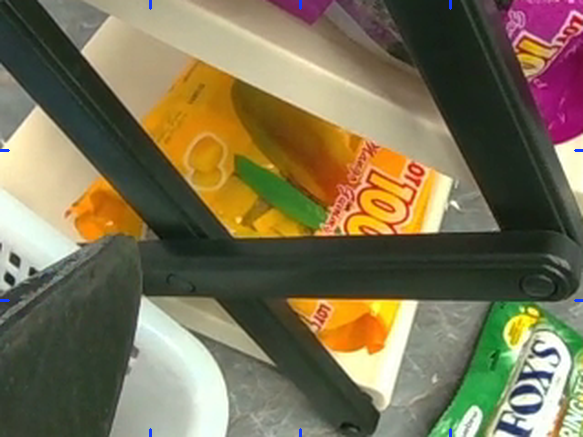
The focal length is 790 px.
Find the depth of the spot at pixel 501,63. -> Roughly 211mm from the viewpoint.
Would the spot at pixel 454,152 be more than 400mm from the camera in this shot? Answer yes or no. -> no
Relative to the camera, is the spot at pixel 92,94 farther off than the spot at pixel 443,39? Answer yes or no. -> yes
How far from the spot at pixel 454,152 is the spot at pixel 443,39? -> About 60mm.
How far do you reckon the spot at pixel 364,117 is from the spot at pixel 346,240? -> About 50mm.
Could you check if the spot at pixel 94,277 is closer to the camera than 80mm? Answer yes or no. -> no
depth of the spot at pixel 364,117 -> 264mm or so.
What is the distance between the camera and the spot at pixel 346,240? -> It's roughly 291mm from the lens.
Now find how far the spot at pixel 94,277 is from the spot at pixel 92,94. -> Close to 168mm.
